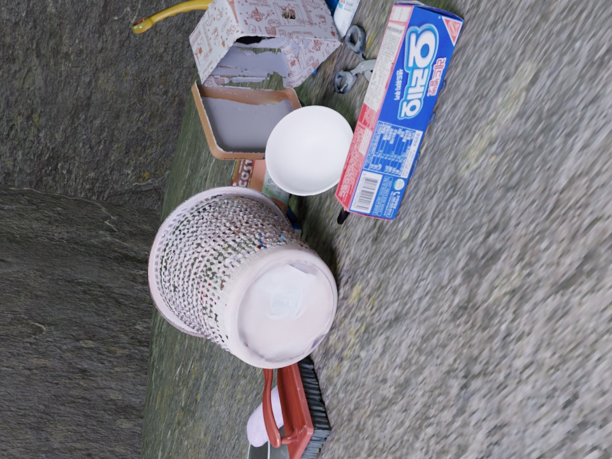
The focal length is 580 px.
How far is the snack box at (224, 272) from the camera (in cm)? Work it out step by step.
Edges: (267, 237), (204, 309)
True size: about 15.9 cm
Apparent size = sqrt((267 - 204)^2 + (309 - 237)^2) = 96 px
Depth = focal length * true size / apparent size = 580 * 15.9 / 96 = 96.1 cm
